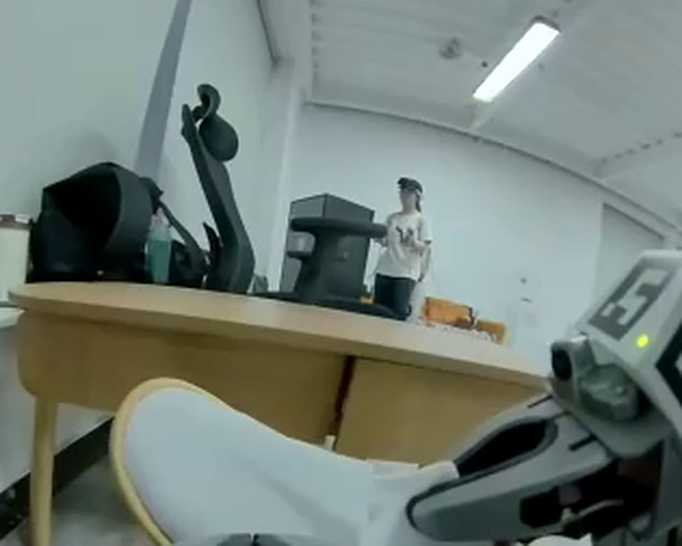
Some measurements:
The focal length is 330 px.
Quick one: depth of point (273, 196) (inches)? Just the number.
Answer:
121.2
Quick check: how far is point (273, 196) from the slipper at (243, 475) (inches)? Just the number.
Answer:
122.6
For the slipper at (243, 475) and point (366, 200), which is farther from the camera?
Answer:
point (366, 200)
